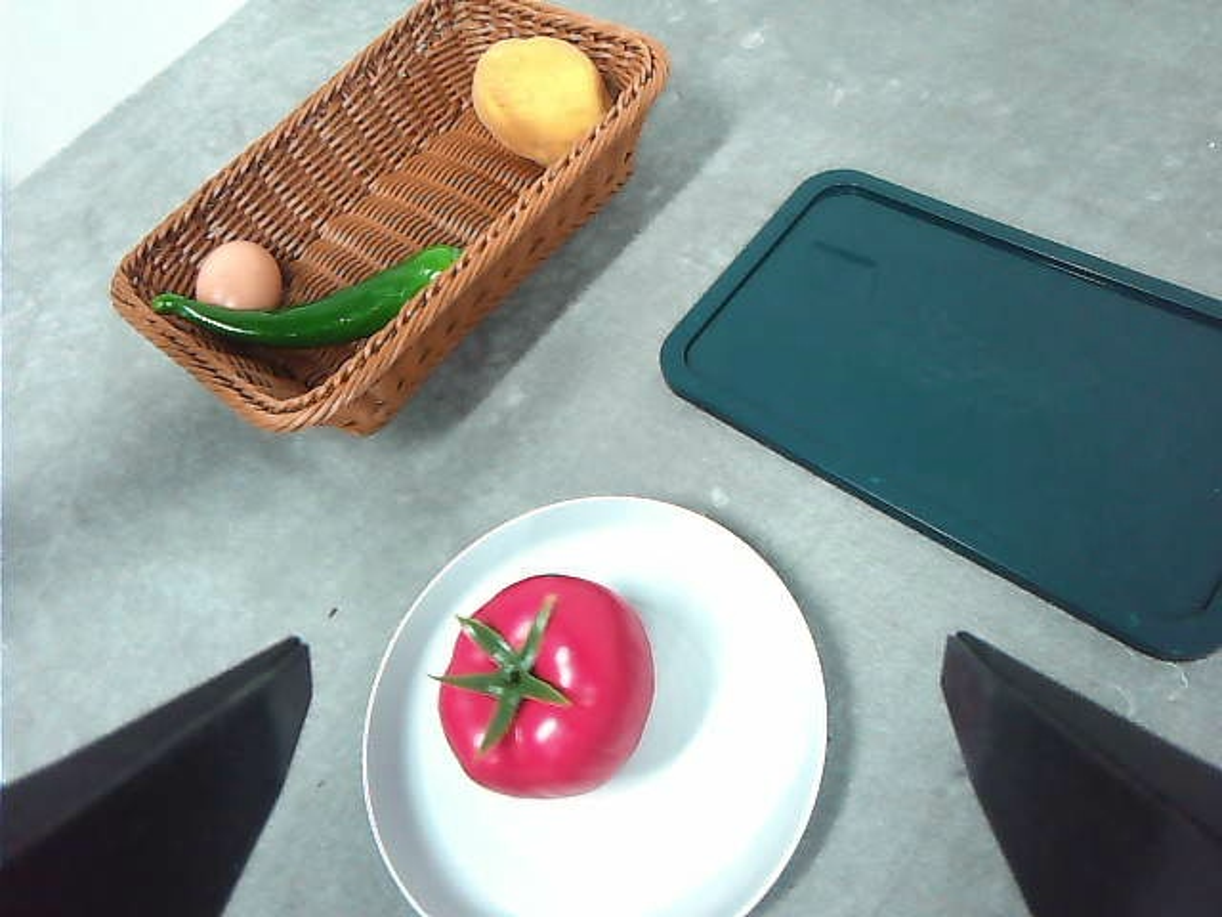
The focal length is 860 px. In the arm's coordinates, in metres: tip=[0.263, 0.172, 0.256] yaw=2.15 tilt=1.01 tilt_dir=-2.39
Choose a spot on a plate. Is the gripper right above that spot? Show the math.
Plate: at (736, 746)
Where the gripper would land: (789, 907)
Error right in the image ≈ -0.014 m
Error up in the image ≈ 0.054 m
Image right, in the arm's axes = (cos(yaw), sin(yaw)) = (cos(2.15), sin(2.15)) = (-0.547, 0.837)
Image up, in the arm's axes = (-sin(yaw), cos(yaw)) = (-0.837, -0.547)
Move = error right × image right + error up × image up = -0.014 × (-0.547, 0.837) + 0.054 × (-0.837, -0.547) = (-0.038, -0.041) m
Goal = tip + move = (0.263, 0.172) + (-0.038, -0.041) = (0.225, 0.131) m
Distance to move = √((-0.038)² + (-0.041)²) = 0.056 m
Lined up (within 0.02 m)? 0.056 ≥ 0.02, so no
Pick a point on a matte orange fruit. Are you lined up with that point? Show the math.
Matte orange fruit: at (539, 98)
Where the gripper would land: (789, 907)
Error right in the image ≈ -0.086 m
Error up in the image ≈ 0.375 m
Image right, in the arm's axes = (cos(yaw), sin(yaw)) = (cos(2.15), sin(2.15)) = (-0.547, 0.837)
Image up, in the arm's axes = (-sin(yaw), cos(yaw)) = (-0.837, -0.547)
Move = error right × image right + error up × image up = -0.086 × (-0.547, 0.837) + 0.375 × (-0.837, -0.547) = (-0.267, -0.277) m
Goal = tip + move = (0.263, 0.172) + (-0.267, -0.277) = (-0.004, -0.105) m
Distance to move = √((-0.267)² + (-0.277)²) = 0.385 m
Lined up (within 0.02 m)? 0.385 ≥ 0.02, so no
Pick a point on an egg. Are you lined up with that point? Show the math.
Egg: at (237, 274)
Where the gripper would land: (789, 907)
Error right in the image ≈ -0.260 m
Error up in the image ≈ 0.304 m
Image right, in the arm's axes = (cos(yaw), sin(yaw)) = (cos(2.15), sin(2.15)) = (-0.547, 0.837)
Image up, in the arm's axes = (-sin(yaw), cos(yaw)) = (-0.837, -0.547)
Move = error right × image right + error up × image up = -0.260 × (-0.547, 0.837) + 0.304 × (-0.837, -0.547) = (-0.112, -0.384) m
Goal = tip + move = (0.263, 0.172) + (-0.112, -0.384) = (0.151, -0.212) m
Distance to move = √((-0.112)² + (-0.384)²) = 0.400 m
Lined up (within 0.02 m)? 0.400 ≥ 0.02, so no
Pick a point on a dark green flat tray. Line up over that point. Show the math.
Dark green flat tray: at (995, 402)
Where the gripper would land: (789, 907)
Error right in the image ≈ 0.111 m
Error up in the image ≈ 0.196 m
Image right, in the arm's axes = (cos(yaw), sin(yaw)) = (cos(2.15), sin(2.15)) = (-0.547, 0.837)
Image up, in the arm's axes = (-sin(yaw), cos(yaw)) = (-0.837, -0.547)
Move = error right × image right + error up × image up = 0.111 × (-0.547, 0.837) + 0.196 × (-0.837, -0.547) = (-0.225, -0.014) m
Goal = tip + move = (0.263, 0.172) + (-0.225, -0.014) = (0.038, 0.158) m
Distance to move = √((-0.225)² + (-0.014)²) = 0.225 m
Lined up before the move (within 0.02 m)? 0.225 ≥ 0.02, so no
